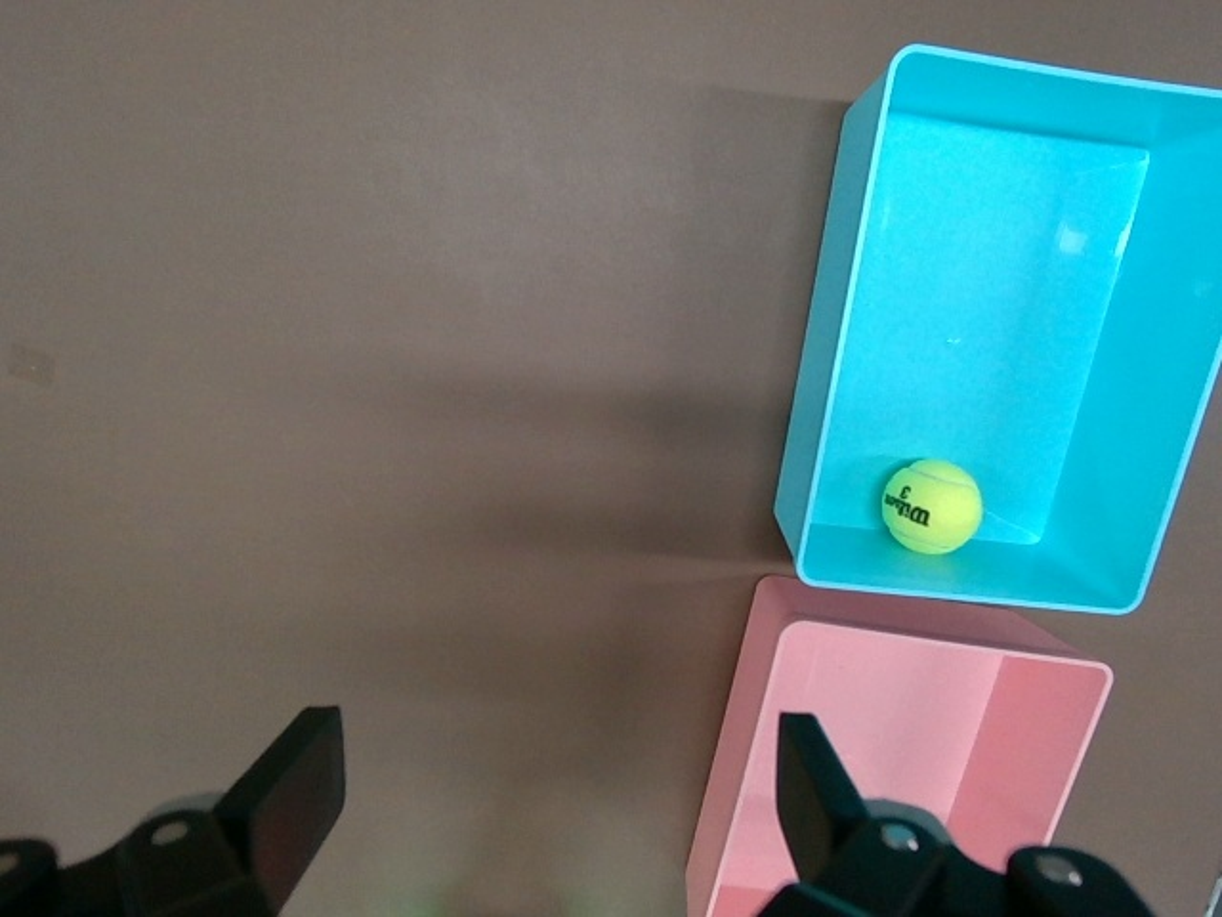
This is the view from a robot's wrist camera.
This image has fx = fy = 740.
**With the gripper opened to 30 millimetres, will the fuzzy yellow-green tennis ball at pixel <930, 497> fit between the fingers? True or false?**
False

